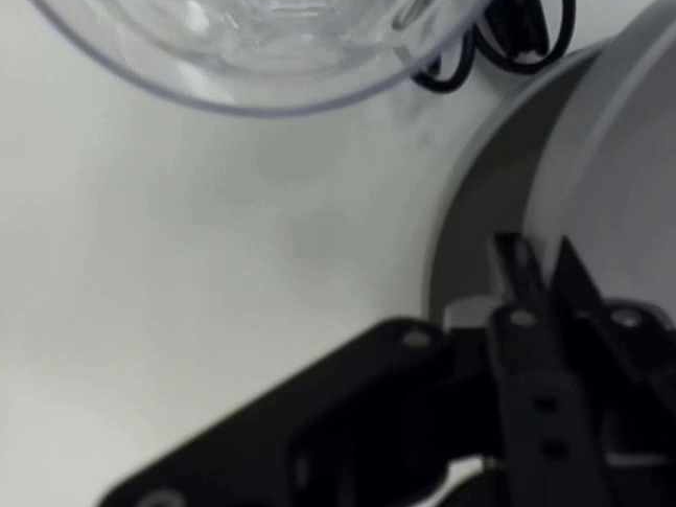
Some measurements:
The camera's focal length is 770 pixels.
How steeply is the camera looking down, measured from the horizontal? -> 72 deg.
